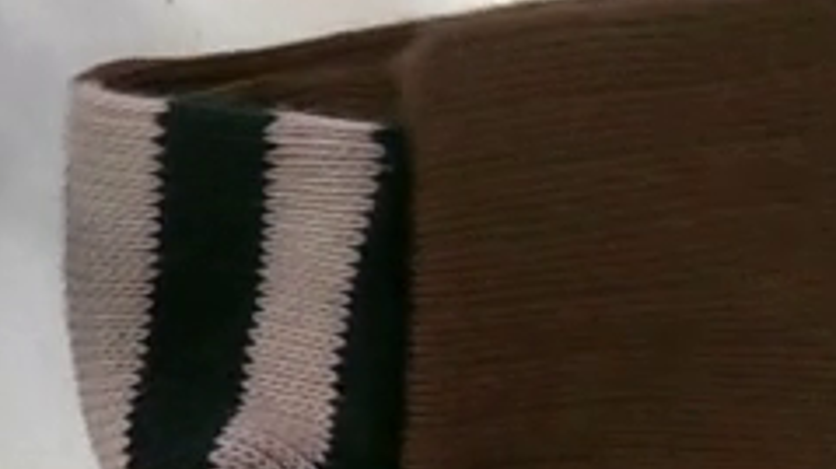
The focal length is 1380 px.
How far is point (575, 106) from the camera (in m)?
0.122
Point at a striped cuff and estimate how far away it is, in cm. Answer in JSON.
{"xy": [236, 229], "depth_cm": 13.4}
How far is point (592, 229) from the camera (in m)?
0.122
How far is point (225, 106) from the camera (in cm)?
13.5
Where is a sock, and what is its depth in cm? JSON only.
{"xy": [827, 369], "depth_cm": 11.3}
